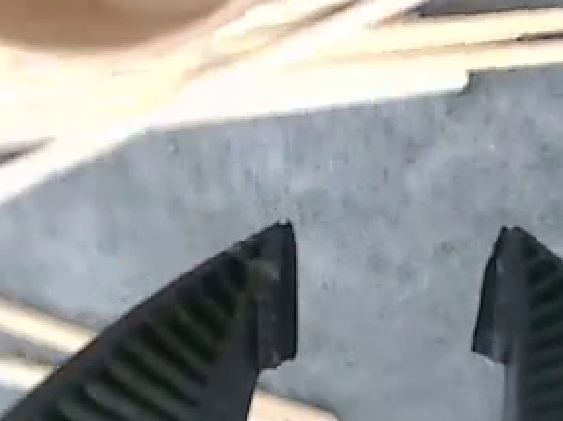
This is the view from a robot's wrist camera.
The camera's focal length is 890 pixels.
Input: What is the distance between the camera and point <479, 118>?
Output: approximately 22.9 centimeters
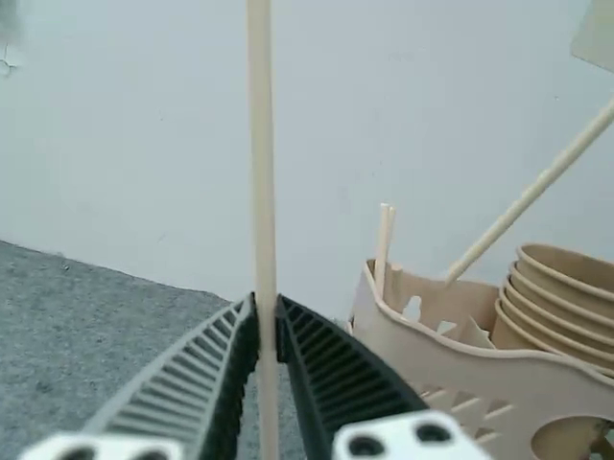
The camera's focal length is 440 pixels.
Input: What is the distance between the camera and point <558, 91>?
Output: approximately 39.7 centimeters
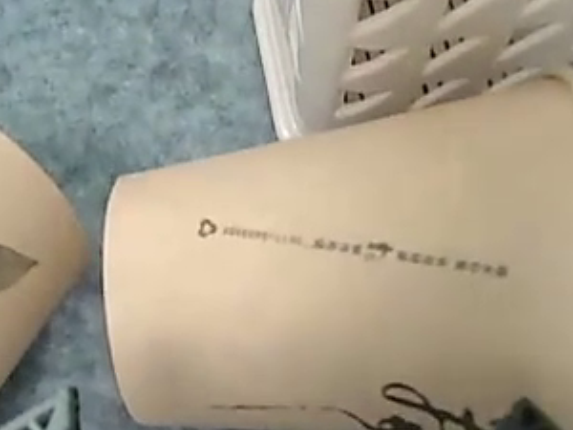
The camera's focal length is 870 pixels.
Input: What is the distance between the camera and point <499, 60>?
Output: approximately 17.2 centimeters
